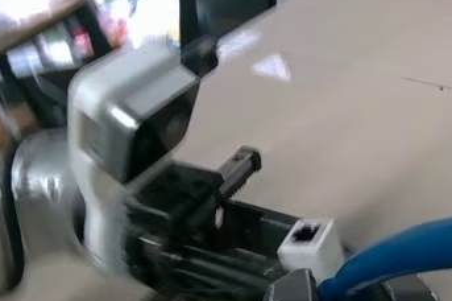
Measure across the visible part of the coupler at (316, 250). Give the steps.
Real size ≈ 2.8 cm
Edge pixels: (277, 250), (344, 250)
Apparent size = 344 - 277 = 67 px
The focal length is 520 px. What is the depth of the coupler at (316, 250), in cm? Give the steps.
Depth = focal length * real size / apparent size = 520 * 2.8 / 67 = 21.7 cm
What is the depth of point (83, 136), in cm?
21.0
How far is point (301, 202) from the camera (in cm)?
32.1
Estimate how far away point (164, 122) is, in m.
0.208
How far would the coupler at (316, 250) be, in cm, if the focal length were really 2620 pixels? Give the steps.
Depth = focal length * real size / apparent size = 2620 * 2.8 / 67 = 109.5 cm
